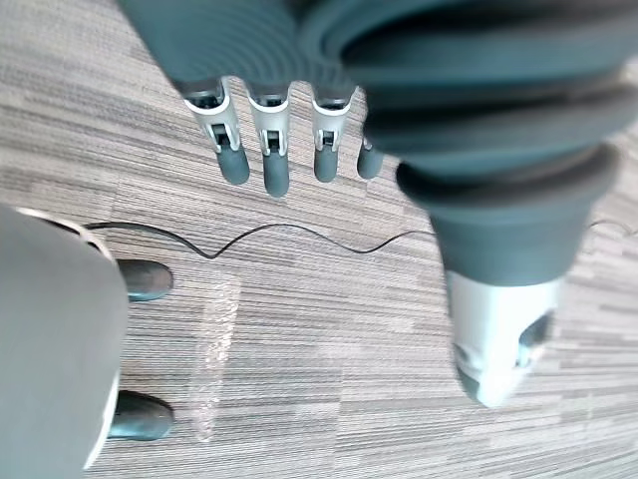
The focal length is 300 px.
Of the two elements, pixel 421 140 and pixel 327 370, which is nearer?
pixel 421 140

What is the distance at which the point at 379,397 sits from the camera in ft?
2.340

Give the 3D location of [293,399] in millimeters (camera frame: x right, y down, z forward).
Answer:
(-71, 321, 635)

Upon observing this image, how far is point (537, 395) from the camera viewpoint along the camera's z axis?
93.0 centimetres

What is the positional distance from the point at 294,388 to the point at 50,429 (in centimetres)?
49.4

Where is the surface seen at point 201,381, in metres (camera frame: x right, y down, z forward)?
(-0.237, 0.253, 0.569)

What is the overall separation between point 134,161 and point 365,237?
1.605 feet

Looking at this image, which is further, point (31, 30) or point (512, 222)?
point (31, 30)

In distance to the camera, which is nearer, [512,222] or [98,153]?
[512,222]

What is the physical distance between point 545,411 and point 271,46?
1250 millimetres

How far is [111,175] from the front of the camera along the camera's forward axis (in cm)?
52.4

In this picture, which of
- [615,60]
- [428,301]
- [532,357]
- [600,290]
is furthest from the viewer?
[600,290]

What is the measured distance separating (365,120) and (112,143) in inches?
24.37

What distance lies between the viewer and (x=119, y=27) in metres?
0.542

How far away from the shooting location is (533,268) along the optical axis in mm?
61

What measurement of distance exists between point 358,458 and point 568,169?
31.64 inches

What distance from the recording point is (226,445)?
0.581 m

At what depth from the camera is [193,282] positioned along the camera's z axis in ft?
1.869

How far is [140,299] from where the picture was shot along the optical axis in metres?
0.531

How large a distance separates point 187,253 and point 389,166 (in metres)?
0.511

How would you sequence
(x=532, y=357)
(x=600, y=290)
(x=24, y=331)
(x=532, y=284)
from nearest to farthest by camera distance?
(x=532, y=284)
(x=532, y=357)
(x=24, y=331)
(x=600, y=290)

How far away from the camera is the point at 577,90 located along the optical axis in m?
0.045

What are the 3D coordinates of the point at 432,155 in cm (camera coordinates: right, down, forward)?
(1.9, -1.7, 5.4)
